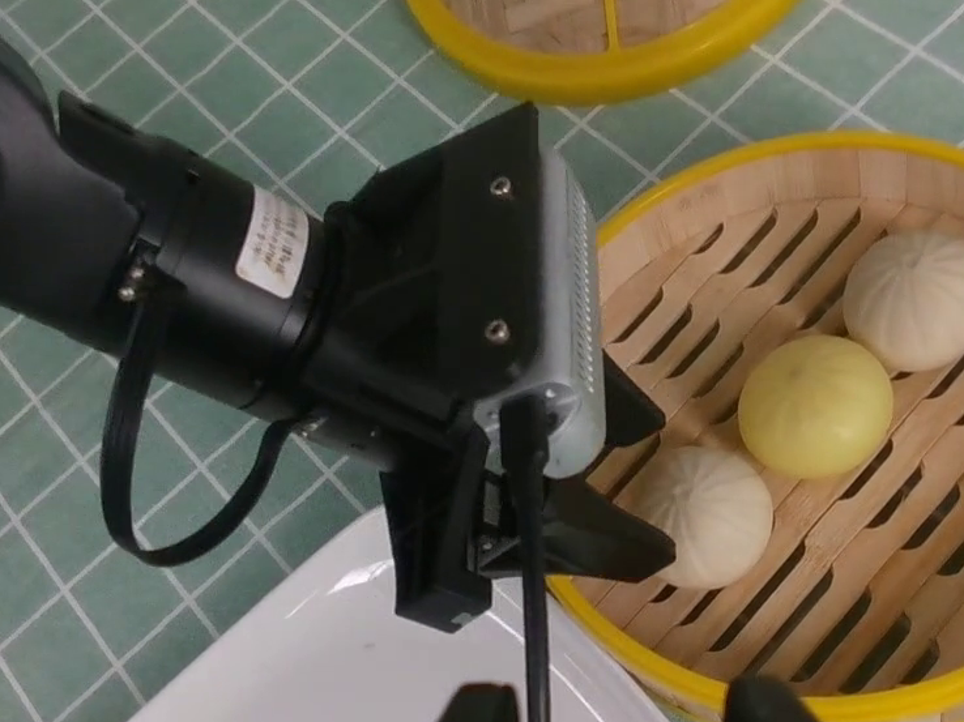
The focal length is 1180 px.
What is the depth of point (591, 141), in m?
0.559
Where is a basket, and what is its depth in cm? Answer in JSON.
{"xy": [570, 38], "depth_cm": 56.6}
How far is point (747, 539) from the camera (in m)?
0.408
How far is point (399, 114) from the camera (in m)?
0.598
